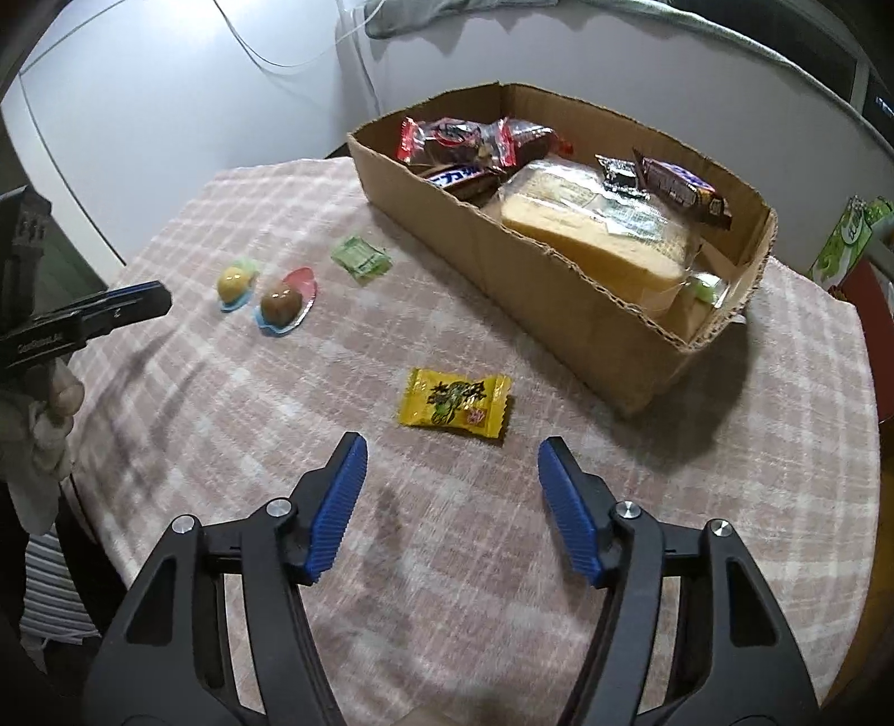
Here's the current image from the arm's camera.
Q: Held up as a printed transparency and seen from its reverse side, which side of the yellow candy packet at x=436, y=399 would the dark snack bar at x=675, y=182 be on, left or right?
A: Left.
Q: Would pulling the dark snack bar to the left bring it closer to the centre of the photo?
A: Yes.
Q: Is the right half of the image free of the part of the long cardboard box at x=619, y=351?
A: No.
